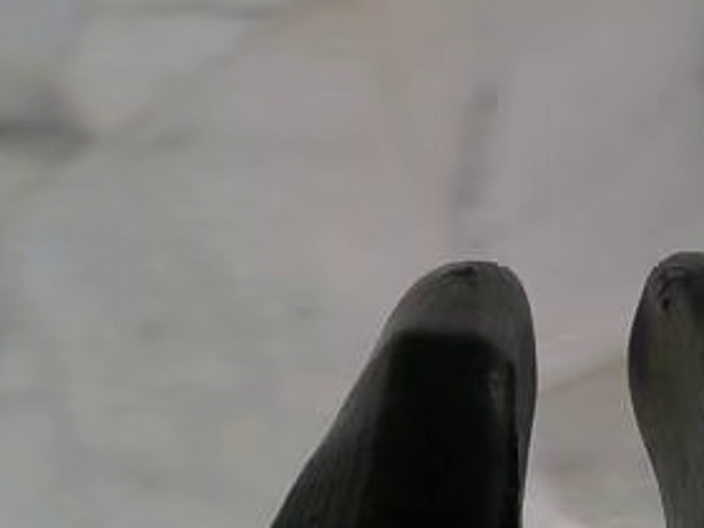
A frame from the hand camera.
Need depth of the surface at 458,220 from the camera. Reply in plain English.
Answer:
It's 74.1 cm away.
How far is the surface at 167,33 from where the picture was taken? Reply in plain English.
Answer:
83.9 cm from the camera.
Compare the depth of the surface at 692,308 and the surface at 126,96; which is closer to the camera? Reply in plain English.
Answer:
The surface at 692,308, by the look of it.
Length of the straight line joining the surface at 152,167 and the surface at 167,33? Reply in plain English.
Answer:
That's roughly 10.8 cm.
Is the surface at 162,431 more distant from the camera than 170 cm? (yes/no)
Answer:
no
